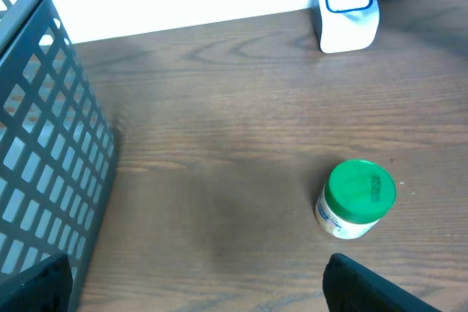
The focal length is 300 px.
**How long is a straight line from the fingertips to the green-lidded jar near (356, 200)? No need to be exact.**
Approx. 26cm

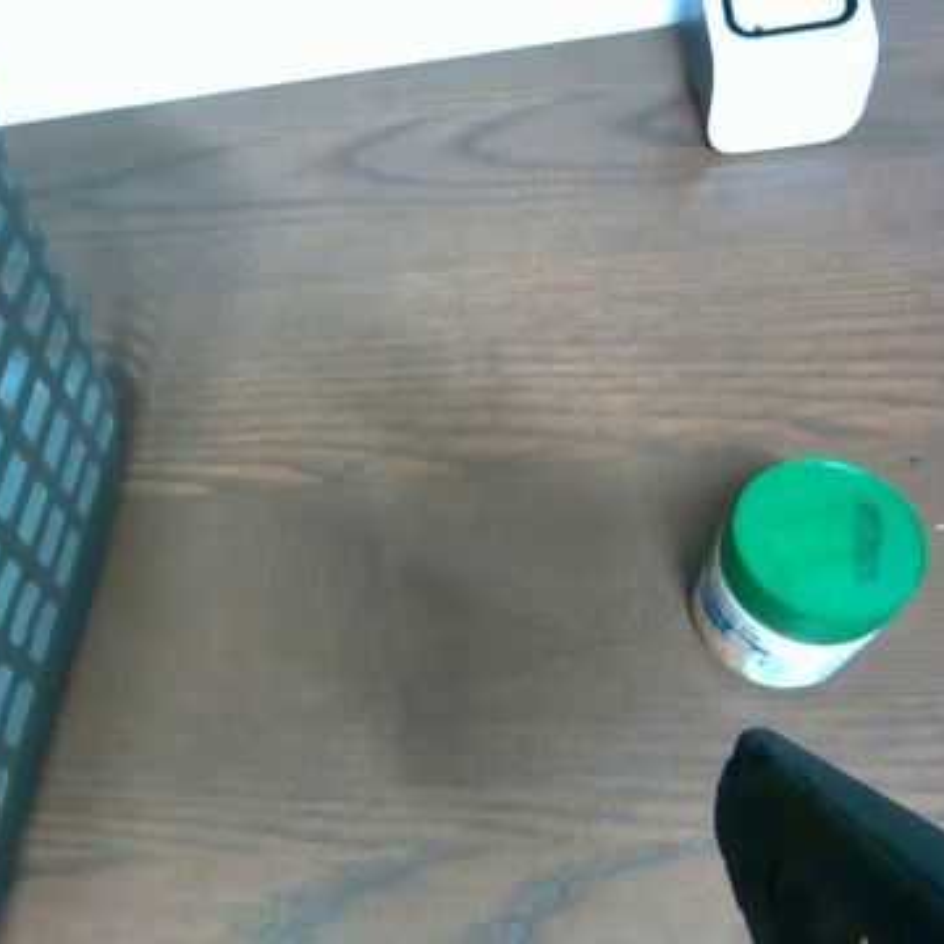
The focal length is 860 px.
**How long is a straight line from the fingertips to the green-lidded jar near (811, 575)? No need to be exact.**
Approx. 26cm

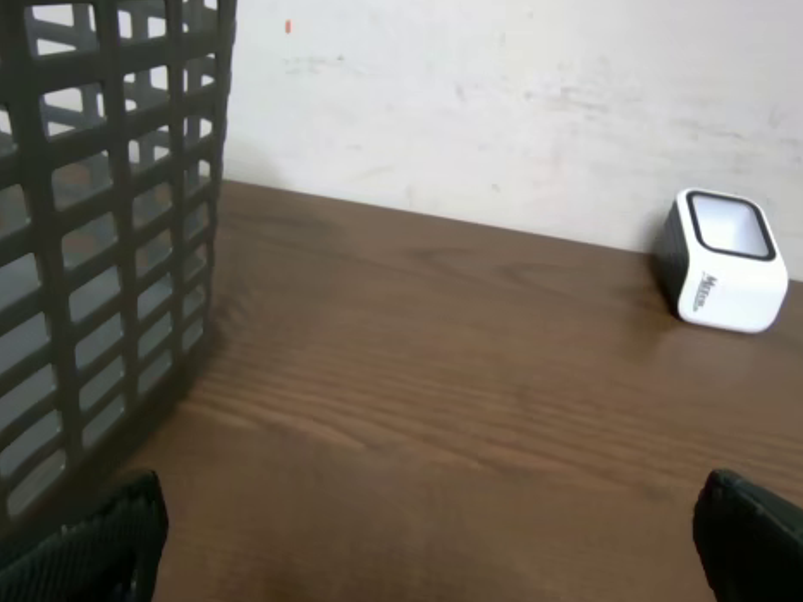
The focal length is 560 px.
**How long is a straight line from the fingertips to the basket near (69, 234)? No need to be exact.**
Approx. 16cm

